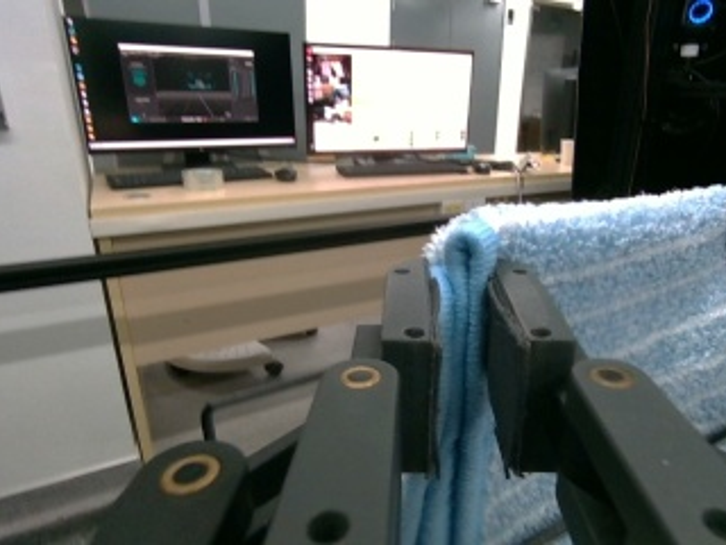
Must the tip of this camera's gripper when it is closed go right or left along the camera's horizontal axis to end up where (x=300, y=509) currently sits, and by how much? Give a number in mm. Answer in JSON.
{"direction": "left", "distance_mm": 26}

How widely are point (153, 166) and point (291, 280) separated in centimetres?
61.5

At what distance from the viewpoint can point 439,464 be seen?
0.292 ft

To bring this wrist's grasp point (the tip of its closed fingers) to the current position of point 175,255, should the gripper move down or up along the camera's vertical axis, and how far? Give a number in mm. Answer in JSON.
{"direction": "up", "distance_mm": 39}

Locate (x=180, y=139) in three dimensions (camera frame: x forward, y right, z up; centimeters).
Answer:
(155.4, -55.3, 40.6)

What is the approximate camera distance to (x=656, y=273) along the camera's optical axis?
13.5cm

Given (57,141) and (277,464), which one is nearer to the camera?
(277,464)

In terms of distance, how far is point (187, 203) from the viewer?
1225mm

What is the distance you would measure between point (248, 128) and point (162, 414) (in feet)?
3.15

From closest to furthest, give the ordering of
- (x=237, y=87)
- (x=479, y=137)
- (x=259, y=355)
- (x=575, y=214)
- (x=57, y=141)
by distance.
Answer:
(x=575, y=214) → (x=57, y=141) → (x=237, y=87) → (x=259, y=355) → (x=479, y=137)

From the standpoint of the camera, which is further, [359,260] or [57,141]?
[359,260]

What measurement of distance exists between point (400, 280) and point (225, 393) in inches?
69.21

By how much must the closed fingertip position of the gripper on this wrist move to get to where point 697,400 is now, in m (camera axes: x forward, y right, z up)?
(0.043, 0.092, -0.036)

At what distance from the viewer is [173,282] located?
1.30m

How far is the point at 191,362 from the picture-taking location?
176.6 cm

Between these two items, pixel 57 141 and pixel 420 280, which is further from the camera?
pixel 57 141

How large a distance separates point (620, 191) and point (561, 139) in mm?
918

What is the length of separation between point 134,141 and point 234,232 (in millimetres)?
500

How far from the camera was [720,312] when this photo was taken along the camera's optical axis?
0.15 metres

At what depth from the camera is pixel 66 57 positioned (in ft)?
4.38

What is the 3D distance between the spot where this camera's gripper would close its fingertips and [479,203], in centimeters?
153.9

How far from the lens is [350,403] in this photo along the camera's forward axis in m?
0.06

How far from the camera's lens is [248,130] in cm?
163.1

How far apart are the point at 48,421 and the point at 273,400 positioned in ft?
2.16

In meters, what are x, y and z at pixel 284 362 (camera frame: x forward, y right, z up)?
(1.946, -0.298, -0.348)

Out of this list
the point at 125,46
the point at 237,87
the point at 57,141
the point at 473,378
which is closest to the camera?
the point at 473,378

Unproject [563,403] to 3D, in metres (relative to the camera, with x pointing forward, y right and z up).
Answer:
(0.070, 0.030, -0.019)
